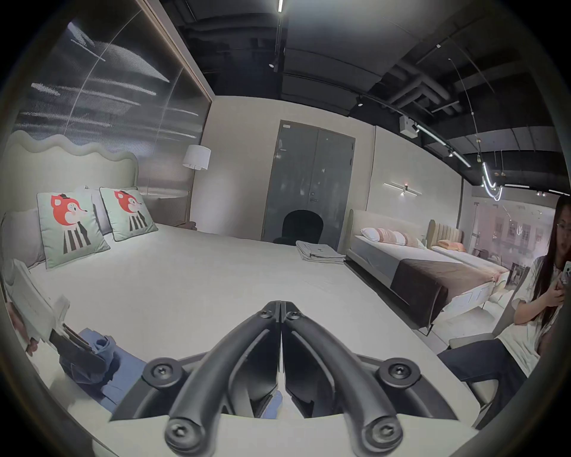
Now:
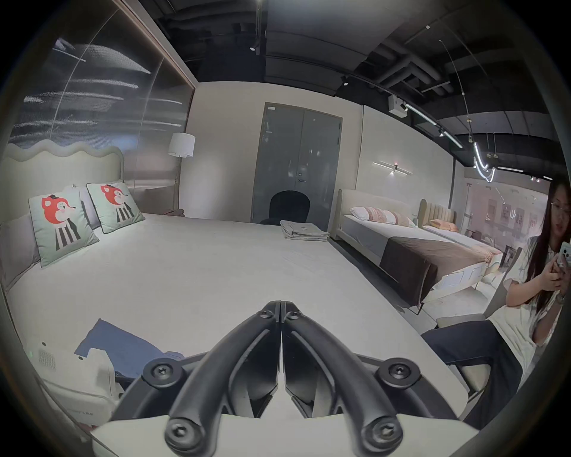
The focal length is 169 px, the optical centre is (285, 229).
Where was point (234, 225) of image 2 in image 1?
[250, 243]
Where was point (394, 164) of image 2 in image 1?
[404, 185]
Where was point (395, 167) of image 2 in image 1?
[405, 188]
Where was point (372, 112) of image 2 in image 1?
[384, 133]
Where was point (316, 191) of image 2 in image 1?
[327, 210]
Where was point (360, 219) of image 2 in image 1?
[371, 240]
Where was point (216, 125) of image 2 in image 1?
[231, 140]
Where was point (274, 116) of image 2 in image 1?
[288, 134]
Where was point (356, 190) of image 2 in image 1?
[367, 211]
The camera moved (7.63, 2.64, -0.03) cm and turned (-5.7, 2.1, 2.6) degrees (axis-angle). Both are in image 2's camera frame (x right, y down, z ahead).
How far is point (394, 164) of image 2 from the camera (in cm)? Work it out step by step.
In image 1: (404, 185)
Lens distortion: too large to triangulate
Depth ≈ 295.8 cm
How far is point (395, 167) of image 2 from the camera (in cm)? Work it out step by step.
In image 1: (405, 188)
Lens distortion: too large to triangulate
Depth ≈ 297.1 cm
